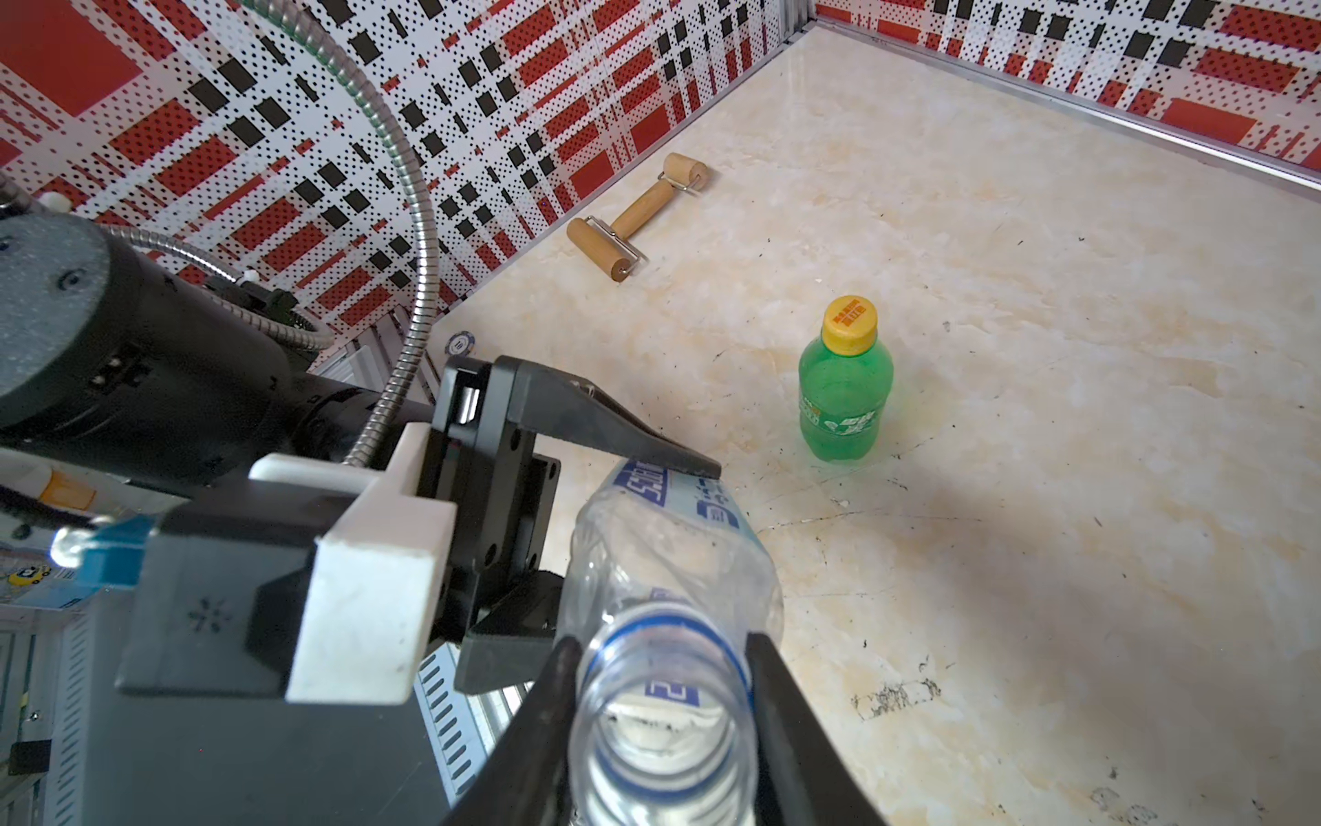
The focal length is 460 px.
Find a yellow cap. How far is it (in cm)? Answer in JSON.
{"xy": [850, 314], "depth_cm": 27.1}
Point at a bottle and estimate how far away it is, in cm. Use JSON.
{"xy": [846, 368], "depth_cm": 29.3}
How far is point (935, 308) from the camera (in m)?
0.436
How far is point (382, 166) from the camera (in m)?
0.541
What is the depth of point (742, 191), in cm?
57.2
